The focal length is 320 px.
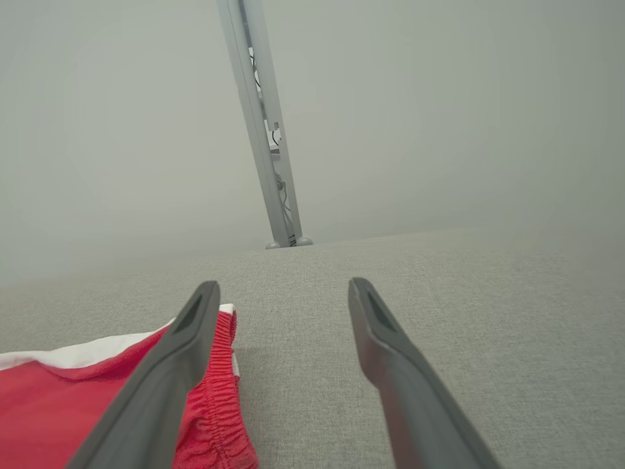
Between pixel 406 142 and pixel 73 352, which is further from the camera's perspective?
pixel 406 142

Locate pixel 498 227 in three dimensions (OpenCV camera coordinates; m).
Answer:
(0.231, -0.007, 0.424)

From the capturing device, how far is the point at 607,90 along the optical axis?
1.948ft

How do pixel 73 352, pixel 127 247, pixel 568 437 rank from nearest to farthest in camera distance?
pixel 568 437 < pixel 73 352 < pixel 127 247

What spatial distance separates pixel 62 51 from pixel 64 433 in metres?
0.71

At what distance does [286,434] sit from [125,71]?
700 mm

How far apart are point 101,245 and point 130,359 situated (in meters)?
0.68

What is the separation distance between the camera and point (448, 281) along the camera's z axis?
1.077 feet

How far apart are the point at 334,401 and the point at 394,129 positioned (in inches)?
21.56

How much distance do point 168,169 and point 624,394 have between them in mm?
741

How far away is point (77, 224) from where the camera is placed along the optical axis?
74.0cm

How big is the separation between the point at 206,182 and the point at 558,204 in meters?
0.72

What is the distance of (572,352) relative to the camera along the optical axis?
0.768 feet

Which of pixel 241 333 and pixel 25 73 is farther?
pixel 25 73

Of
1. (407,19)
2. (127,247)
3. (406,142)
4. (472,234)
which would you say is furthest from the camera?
(127,247)

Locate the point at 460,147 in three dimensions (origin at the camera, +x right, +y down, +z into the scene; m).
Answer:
(0.278, -0.163, 0.648)

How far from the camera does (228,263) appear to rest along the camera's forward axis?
428mm

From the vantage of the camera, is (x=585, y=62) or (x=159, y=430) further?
(x=585, y=62)

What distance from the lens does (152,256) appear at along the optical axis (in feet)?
2.52

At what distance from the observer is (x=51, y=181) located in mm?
697

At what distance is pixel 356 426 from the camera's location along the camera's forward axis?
19.6cm

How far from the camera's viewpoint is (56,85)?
2.017 feet

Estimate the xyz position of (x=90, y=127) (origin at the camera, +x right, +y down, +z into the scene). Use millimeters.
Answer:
(-472, -230, 648)
